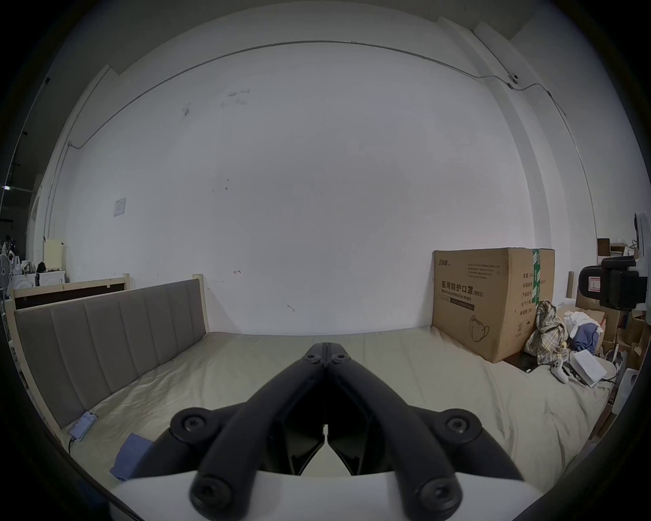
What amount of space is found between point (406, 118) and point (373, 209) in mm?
824

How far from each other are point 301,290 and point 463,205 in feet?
4.213

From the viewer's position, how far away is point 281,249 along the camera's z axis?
1113mm

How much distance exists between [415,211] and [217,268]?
52.04 inches

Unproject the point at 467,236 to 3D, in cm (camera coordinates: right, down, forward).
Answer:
(101.6, -17.5, 113.9)

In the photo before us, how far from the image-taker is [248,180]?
43.27 inches

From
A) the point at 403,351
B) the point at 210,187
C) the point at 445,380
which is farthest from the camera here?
the point at 210,187

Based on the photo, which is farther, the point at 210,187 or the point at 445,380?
the point at 210,187

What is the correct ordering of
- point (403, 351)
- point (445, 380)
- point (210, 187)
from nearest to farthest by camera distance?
point (445, 380)
point (403, 351)
point (210, 187)

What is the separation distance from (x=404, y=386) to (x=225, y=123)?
1.894 m

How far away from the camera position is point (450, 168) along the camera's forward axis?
1122 millimetres

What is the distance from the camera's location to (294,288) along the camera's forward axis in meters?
1.118

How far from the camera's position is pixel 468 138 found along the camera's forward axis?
111.7 centimetres

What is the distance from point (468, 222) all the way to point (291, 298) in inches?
52.70

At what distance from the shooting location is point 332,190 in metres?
1.114

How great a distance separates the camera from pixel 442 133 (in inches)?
43.88

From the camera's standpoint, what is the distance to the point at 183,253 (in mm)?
1089

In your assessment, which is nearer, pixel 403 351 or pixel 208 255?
pixel 403 351

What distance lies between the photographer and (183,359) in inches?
26.45

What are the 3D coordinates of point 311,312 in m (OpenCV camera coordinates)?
(-0.087, 0.306, 1.120)

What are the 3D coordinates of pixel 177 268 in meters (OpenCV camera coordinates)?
(-1.045, 0.054, 1.087)

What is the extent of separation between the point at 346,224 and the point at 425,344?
0.807 meters
